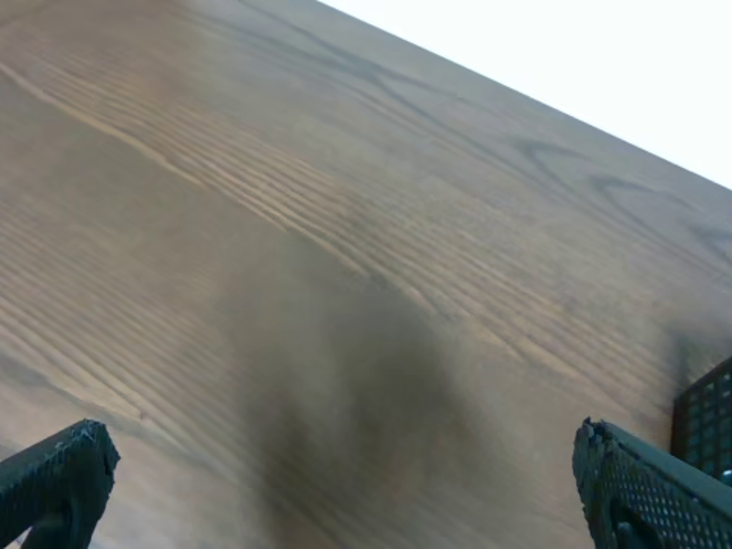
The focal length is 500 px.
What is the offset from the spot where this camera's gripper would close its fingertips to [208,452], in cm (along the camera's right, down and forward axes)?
(-8.9, 7.3, 19.6)

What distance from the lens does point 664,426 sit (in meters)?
0.373

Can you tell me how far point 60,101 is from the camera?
0.429 meters

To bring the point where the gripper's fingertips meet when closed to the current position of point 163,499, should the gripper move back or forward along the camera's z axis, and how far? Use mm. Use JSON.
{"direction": "forward", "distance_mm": 176}

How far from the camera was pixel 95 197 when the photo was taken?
1.241 ft

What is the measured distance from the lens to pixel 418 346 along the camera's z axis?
366 mm

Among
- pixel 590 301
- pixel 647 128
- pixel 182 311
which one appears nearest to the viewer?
pixel 182 311

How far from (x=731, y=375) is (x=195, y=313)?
36.6 centimetres

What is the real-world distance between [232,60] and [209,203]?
20.5 centimetres

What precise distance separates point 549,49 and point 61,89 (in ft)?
1.634

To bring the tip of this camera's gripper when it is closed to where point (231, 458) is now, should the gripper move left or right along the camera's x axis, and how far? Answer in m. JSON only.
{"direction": "left", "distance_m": 0.075}

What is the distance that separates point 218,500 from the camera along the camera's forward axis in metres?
0.278

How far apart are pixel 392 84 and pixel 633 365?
366 millimetres

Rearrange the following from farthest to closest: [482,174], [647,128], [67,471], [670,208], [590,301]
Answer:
[647,128]
[670,208]
[482,174]
[590,301]
[67,471]

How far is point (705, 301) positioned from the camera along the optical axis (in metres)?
0.458

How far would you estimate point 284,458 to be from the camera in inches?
11.77

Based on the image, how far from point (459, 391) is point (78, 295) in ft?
0.897

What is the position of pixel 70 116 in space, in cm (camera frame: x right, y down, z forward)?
(-26.2, -14.0, 42.2)

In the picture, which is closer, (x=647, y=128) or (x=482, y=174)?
(x=482, y=174)

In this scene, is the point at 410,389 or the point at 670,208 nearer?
the point at 410,389

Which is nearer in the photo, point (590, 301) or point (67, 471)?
point (67, 471)

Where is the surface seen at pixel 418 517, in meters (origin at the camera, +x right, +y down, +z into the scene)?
(0.031, 0.146, 0.297)

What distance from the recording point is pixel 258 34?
55.2 cm

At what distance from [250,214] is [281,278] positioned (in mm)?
67

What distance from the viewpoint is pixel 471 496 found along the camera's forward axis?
0.312 metres

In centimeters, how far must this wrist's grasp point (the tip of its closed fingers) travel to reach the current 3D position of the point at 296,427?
22.9

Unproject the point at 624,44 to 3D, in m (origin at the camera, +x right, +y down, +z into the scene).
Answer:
(0.263, -0.234, 0.517)
